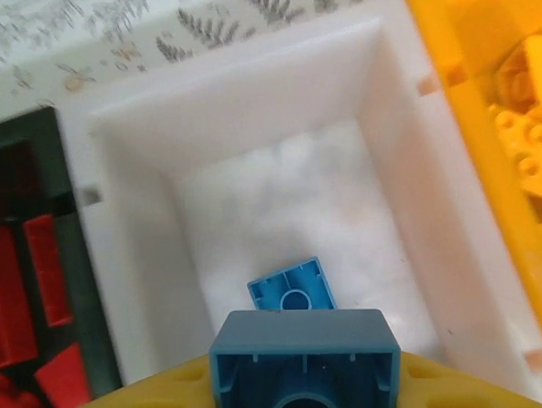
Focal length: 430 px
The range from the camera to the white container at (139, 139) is 16 cm.
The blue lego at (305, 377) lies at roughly 7 cm from the camera.
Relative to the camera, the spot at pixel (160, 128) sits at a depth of 16 cm.
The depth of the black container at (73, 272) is 13 cm.
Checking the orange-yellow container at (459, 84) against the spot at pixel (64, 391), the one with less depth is the orange-yellow container at (459, 84).
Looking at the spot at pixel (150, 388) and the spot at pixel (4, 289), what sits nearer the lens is the spot at pixel (150, 388).
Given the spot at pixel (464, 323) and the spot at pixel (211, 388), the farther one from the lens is the spot at pixel (464, 323).
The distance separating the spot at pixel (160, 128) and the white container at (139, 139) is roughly 1 cm.
